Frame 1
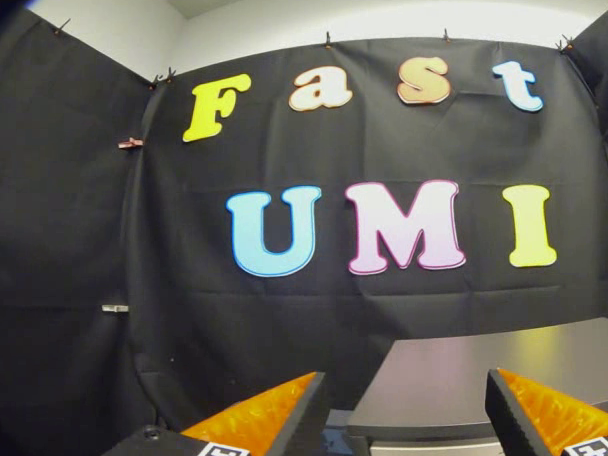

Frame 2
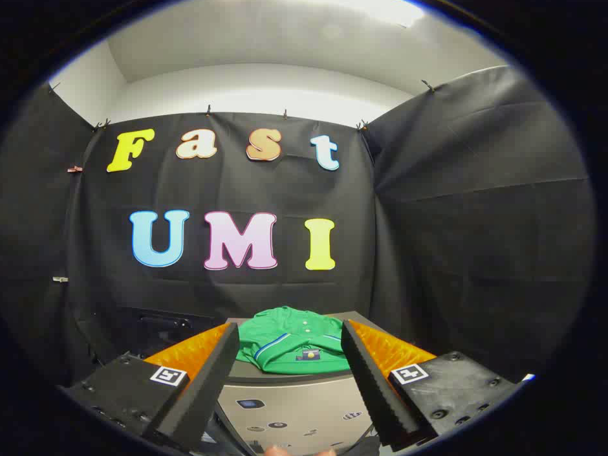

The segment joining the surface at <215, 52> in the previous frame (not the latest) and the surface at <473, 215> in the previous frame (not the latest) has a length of 57.5 in.
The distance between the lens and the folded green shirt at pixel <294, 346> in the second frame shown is 13.9 in.
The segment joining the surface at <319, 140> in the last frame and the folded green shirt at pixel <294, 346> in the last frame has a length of 47.9 in.
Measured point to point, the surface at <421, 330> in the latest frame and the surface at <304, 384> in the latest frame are 28.0 in apart.
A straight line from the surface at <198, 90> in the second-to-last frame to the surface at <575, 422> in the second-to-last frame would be 61.6 in long.
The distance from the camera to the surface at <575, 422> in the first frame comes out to 2.4 in.
